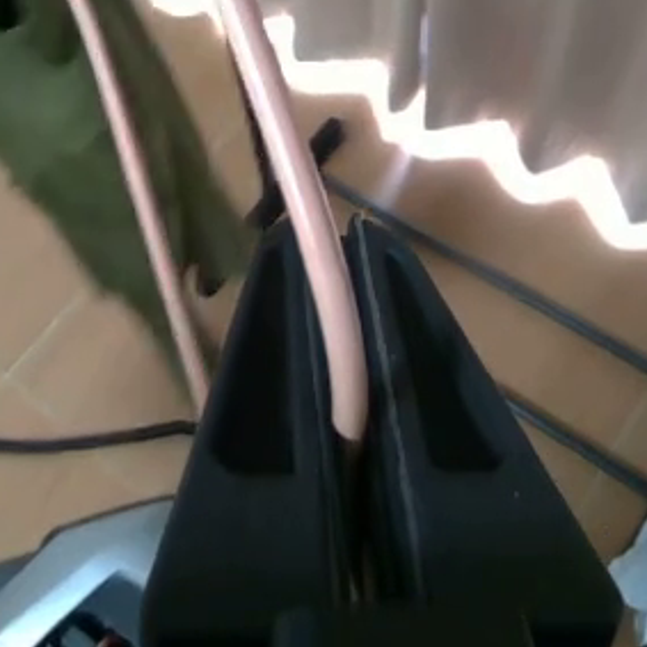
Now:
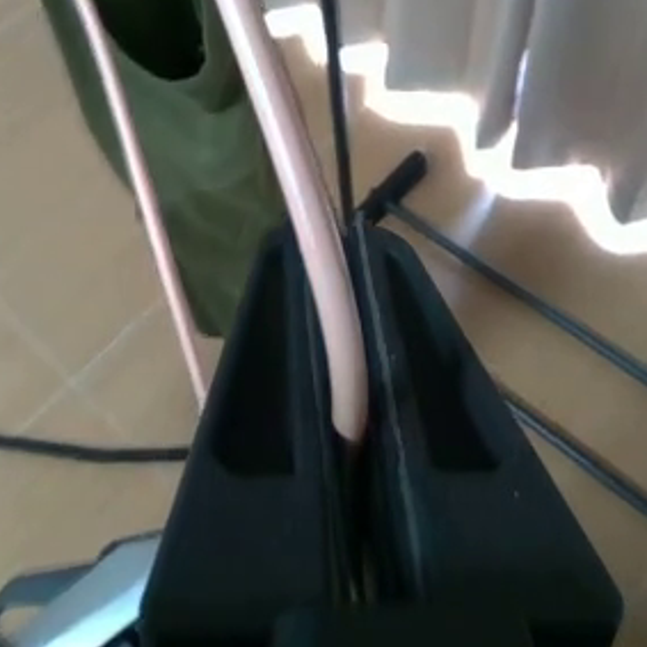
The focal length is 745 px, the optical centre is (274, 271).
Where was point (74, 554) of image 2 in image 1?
[17, 546]
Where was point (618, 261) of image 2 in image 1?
[533, 211]
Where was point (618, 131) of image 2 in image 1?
[520, 84]
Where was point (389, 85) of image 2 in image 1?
[299, 57]
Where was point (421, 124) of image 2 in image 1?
[334, 93]
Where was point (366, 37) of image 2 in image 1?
[273, 11]
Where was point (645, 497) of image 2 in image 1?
[571, 434]
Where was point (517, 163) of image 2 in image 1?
[430, 124]
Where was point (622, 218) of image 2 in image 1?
[534, 168]
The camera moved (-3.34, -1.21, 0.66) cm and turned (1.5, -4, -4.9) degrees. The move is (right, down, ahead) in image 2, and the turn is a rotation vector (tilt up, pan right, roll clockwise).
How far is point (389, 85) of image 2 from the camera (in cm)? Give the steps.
In image 1: (299, 57)
Lens distortion: small
With the camera's turn undone = (299, 57) rotated by (-1.5, 4, 4.9) degrees = (368, 82)
Shift in x = 368 - 389 = -21 px
Pixels from centre = 368 - 274 = 94 px
Depth = (focal length × move right - pixels from centre × move ahead) / shift = (745 × (-3.34) - 94 × 0.66) / (-21) = (-2488.3 - 62.04) / (-21) = -2550.34 / (-21) = 121.4 cm
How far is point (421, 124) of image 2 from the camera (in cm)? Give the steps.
In image 1: (334, 93)
Lens distortion: small
With the camera's turn undone = (334, 93) rotated by (-1.5, 4, 4.9) degrees = (400, 120)
Shift in x = 400 - 421 = -21 px
Pixels from centre = 400 - 274 = 126 px
Depth = (focal length × move right - pixels from centre × move ahead) / shift = (745 × (-3.34) - 126 × 0.66) / (-21) = (-2488.3 - 83.16) / (-21) = -2571.46 / (-21) = 122.5 cm
